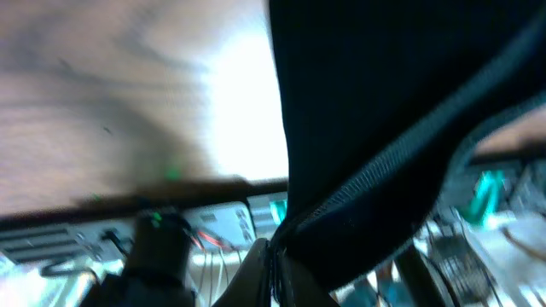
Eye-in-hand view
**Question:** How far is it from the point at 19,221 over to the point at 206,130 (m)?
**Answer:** 0.26 m

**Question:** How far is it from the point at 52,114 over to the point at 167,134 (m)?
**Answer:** 0.10 m

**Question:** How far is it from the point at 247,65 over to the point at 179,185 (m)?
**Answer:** 0.16 m

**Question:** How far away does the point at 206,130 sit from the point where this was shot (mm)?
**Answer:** 270 mm

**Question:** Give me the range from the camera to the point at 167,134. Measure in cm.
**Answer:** 27 cm

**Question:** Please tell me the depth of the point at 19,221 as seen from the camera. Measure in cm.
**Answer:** 32 cm

